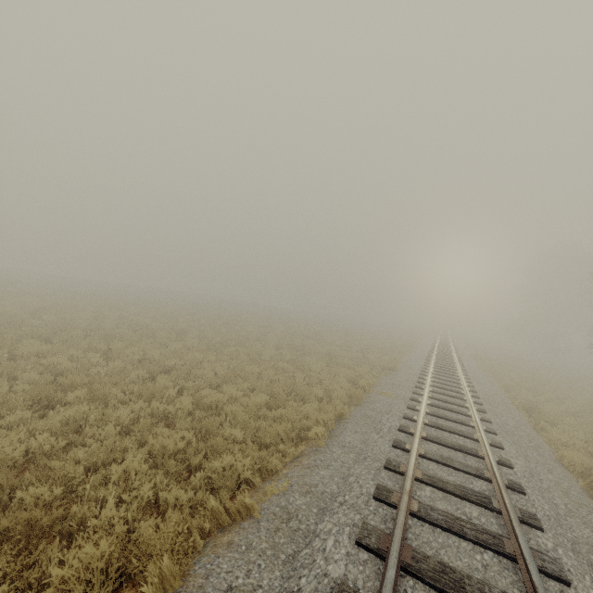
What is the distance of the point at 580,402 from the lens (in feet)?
51.6

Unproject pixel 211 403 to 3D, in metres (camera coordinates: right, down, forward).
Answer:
(-2.28, 2.88, 7.99)

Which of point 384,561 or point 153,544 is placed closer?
point 153,544

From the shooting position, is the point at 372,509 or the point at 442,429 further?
the point at 442,429

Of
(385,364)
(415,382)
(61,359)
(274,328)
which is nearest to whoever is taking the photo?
(61,359)

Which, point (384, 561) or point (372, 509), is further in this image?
point (372, 509)

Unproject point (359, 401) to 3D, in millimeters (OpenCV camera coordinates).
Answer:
(2087, 3458, 9750)

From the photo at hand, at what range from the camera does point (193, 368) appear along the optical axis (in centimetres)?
1130

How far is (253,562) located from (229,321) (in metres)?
24.3

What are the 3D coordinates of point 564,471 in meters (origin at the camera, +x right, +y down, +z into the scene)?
(6.72, 4.37, 7.43)

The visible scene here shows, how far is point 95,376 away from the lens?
8375mm

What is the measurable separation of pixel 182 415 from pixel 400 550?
571 centimetres

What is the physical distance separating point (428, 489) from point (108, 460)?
5746 millimetres

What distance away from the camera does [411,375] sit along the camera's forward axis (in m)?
15.1

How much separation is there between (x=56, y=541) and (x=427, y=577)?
4.50 m

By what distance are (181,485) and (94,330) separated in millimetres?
13474

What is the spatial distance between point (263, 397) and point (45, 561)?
18.8ft

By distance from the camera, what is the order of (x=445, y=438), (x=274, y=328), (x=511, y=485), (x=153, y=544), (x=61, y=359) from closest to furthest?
(x=153, y=544) < (x=511, y=485) < (x=445, y=438) < (x=61, y=359) < (x=274, y=328)

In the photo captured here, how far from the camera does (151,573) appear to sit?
3.19 metres

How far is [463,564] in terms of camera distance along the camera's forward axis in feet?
12.5

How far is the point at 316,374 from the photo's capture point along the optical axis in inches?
558
